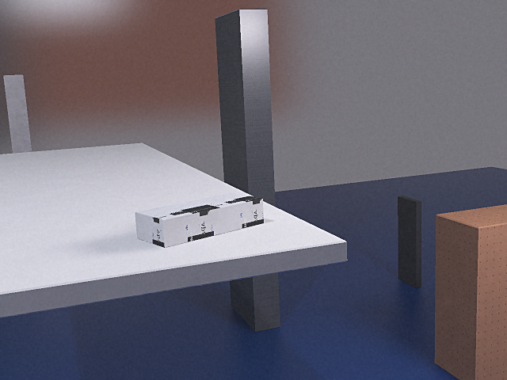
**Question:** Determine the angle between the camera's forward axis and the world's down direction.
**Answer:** About 79°.

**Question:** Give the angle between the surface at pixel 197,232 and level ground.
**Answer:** About 90°.

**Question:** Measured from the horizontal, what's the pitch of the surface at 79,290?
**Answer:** About 90°.

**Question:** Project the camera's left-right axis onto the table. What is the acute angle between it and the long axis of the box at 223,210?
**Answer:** About 40°.

